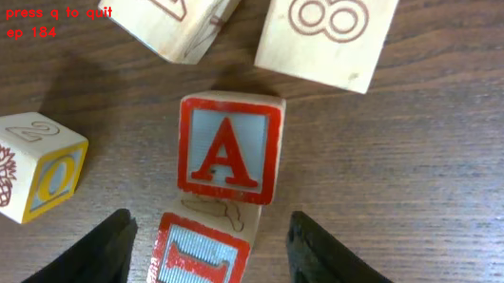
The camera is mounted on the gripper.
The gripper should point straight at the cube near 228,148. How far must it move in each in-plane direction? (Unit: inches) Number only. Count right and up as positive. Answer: [0, 1]
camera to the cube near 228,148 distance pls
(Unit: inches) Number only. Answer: 4
